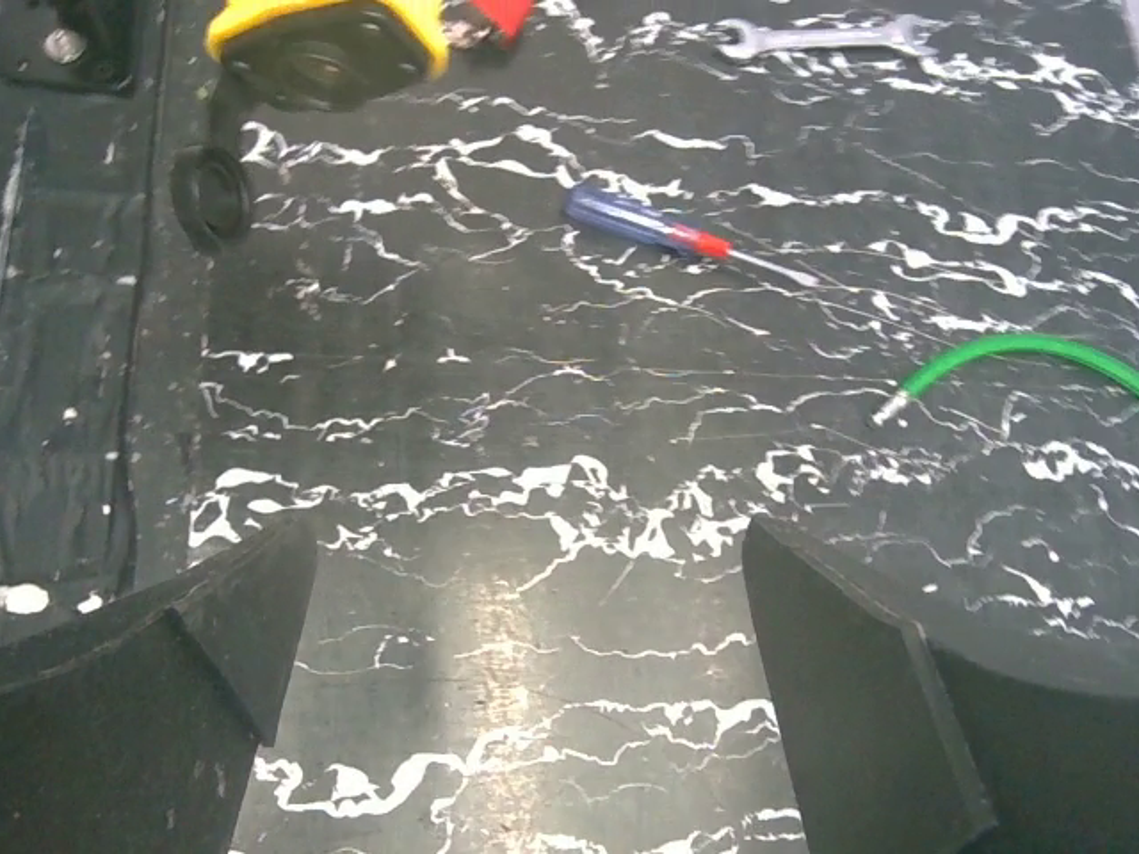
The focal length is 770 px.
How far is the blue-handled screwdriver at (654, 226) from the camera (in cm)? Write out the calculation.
True span ≈ 14.9 cm
Opposite edges: (569, 198), (795, 274)
Span in the image = √((795 − 569)² + (274 − 198)²) = 238 px
Depth = focal length × true span / span in the image = 770 × 14.9 / 238 = 48.2 cm
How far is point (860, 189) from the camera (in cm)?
52.7
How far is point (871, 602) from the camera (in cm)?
9.5
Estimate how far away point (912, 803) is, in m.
0.081
